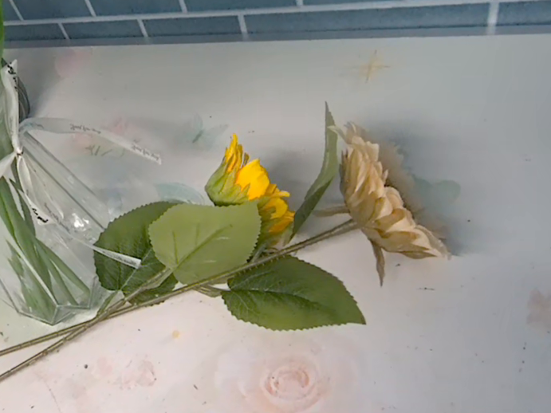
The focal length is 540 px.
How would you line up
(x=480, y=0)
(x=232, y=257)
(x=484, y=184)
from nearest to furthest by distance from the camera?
(x=232, y=257) < (x=484, y=184) < (x=480, y=0)

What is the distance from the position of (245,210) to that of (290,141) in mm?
141

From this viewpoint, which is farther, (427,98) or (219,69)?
(219,69)

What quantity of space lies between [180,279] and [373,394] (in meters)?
0.143

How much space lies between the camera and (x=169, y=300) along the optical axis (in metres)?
0.404

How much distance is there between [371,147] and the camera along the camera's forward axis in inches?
14.07

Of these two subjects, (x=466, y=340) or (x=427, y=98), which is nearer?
(x=466, y=340)

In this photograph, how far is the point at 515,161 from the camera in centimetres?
43.3

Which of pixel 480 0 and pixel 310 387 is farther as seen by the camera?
pixel 480 0

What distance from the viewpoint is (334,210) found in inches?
14.53

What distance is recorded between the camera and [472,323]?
1.204ft

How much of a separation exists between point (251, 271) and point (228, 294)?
29 millimetres

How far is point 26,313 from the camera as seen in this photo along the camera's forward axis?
38.1cm

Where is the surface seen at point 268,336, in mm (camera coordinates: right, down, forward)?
(-7, 84, 378)

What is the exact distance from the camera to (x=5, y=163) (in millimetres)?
312

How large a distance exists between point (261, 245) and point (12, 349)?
0.714 feet

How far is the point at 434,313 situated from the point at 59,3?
52.0 cm

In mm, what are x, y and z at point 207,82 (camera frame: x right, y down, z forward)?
(-70, -112, 544)

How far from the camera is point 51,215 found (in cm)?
34.5

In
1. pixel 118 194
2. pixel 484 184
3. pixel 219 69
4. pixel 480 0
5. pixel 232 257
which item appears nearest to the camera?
pixel 232 257

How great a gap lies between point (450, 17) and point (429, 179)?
16.4 cm

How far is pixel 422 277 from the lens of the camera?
38.9 centimetres

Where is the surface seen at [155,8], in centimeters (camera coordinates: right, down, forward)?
(-13.3, -20.0, 59.7)
